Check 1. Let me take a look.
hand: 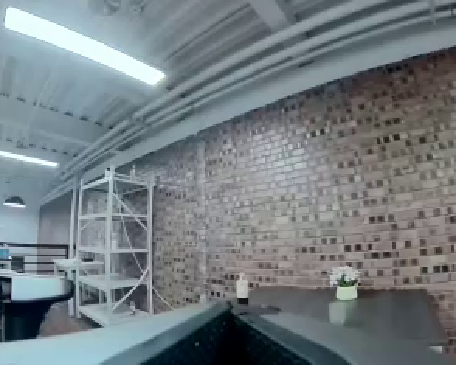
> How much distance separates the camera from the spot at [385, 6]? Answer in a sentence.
The spot at [385, 6] sits 1.35 m from the camera.
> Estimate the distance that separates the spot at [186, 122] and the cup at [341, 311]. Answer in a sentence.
distance from the spot at [186, 122] to the cup at [341, 311] is roughly 2.52 m
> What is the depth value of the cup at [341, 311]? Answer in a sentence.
By my estimate, the cup at [341, 311] is 1.05 m from the camera.
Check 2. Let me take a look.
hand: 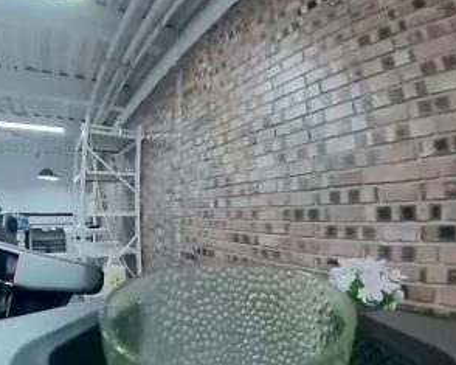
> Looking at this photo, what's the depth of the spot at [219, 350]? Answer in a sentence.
The depth of the spot at [219, 350] is 0.10 m.
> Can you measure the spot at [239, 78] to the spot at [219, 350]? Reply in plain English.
Straight-line distance, the spot at [239, 78] to the spot at [219, 350]: 1.32 m.
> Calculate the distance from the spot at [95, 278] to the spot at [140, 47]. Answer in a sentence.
The straight-line distance between the spot at [95, 278] and the spot at [140, 47] is 2.32 m.
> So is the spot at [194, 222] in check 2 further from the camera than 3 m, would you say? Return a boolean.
False
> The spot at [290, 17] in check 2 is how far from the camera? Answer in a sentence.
Relative to the camera, the spot at [290, 17] in check 2 sits at a depth of 0.96 m.
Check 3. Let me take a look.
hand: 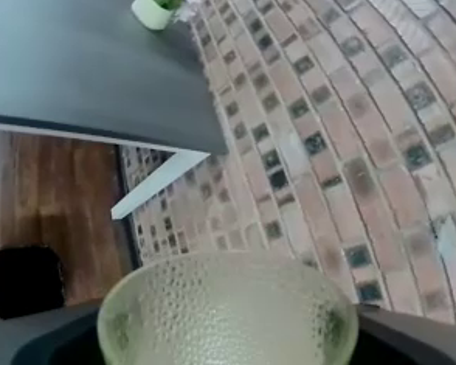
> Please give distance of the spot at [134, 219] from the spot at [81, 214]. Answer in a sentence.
The spot at [134, 219] and the spot at [81, 214] are 0.25 m apart.
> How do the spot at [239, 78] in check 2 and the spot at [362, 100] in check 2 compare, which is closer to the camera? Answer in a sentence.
Checking the spot at [239, 78] in check 2 against the spot at [362, 100] in check 2, the one with less depth is the spot at [362, 100] in check 2.
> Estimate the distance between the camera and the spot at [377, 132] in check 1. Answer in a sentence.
The estimated depth of the spot at [377, 132] in check 1 from the camera is 1.51 m.
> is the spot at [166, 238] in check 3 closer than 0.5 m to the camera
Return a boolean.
False
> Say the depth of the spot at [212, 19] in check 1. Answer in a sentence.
From the lens, the spot at [212, 19] in check 1 is about 1.81 m away.
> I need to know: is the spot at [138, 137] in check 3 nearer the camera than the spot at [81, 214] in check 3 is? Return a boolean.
True
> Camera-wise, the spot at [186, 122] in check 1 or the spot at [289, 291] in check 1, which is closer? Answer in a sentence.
Of the spot at [289, 291] in check 1 and the spot at [186, 122] in check 1, the one nearer the lens is the spot at [289, 291] in check 1.
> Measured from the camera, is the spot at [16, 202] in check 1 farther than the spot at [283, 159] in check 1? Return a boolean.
True
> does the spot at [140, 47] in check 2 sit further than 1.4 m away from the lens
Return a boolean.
True
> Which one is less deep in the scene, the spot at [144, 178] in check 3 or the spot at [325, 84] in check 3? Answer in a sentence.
Measured from the camera, the closer of the spot at [144, 178] in check 3 and the spot at [325, 84] in check 3 is the spot at [325, 84] in check 3.
